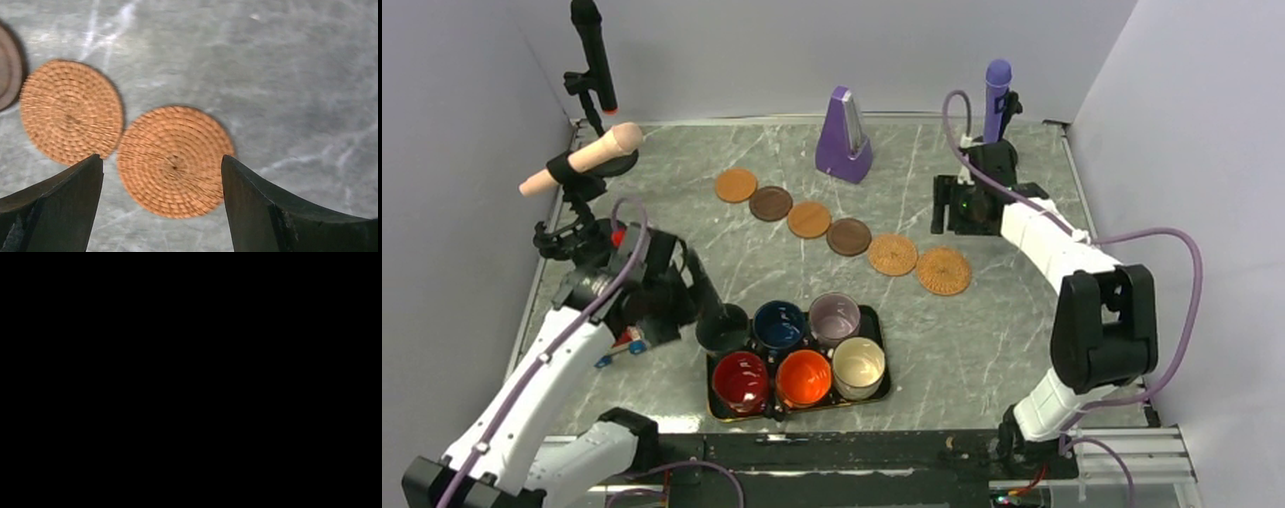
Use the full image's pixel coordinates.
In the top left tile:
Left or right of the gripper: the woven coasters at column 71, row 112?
left
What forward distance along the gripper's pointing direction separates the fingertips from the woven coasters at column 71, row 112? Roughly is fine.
about 8 cm
